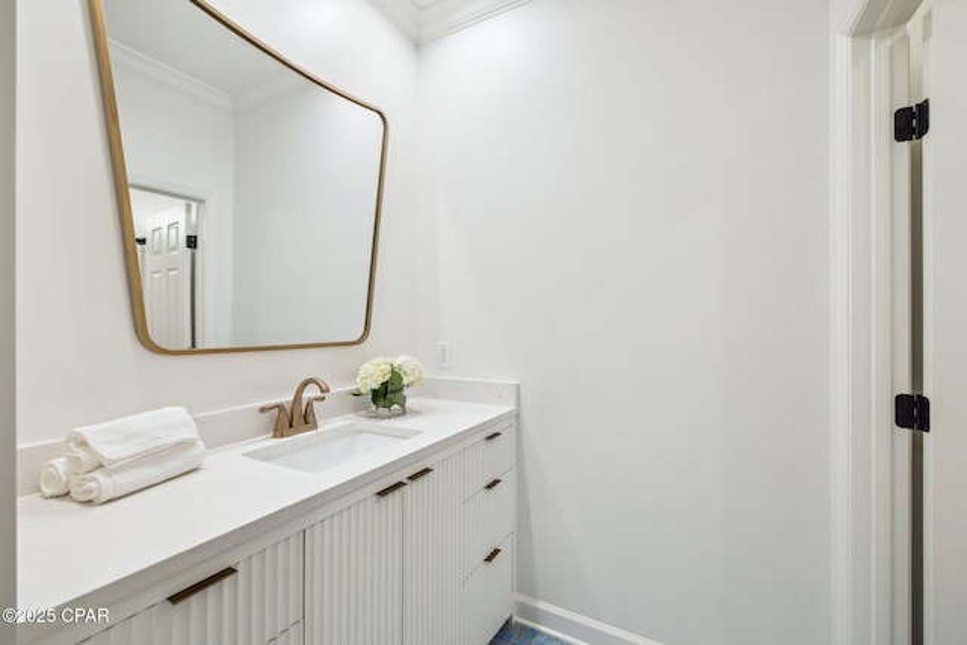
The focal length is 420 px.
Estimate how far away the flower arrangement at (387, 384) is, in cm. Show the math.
Edge pixels: (355, 380), (422, 380)
Physical size ≈ 26.6 cm
Size in pixels = 422 − 355 = 67 px
Depth = focal length × physical size ÷ size in pixels = 420 × 26.6 ÷ 67 = 166.7 cm
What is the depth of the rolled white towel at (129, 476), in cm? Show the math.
Edge pixels: (69, 495), (205, 453)
Physical size ≈ 31.8 cm
Size in pixels = √((205 − 69)² + (495 − 453)²) = 142 px
Depth = focal length × physical size ÷ size in pixels = 420 × 31.8 ÷ 142 = 94.1 cm
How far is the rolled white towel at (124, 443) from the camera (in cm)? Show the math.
Edge pixels: (65, 455), (195, 423)
Physical size ≈ 30.2 cm
Size in pixels = √((195 − 65)² + (455 − 423)²) = 134 px
Depth = focal length × physical size ÷ size in pixels = 420 × 30.2 ÷ 134 = 94.7 cm
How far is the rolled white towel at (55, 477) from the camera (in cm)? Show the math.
Edge pixels: (55, 457), (55, 497)
Physical size ≈ 8.6 cm
Size in pixels = 497 − 457 = 40 px
Depth = focal length × physical size ÷ size in pixels = 420 × 8.6 ÷ 40 = 90.3 cm
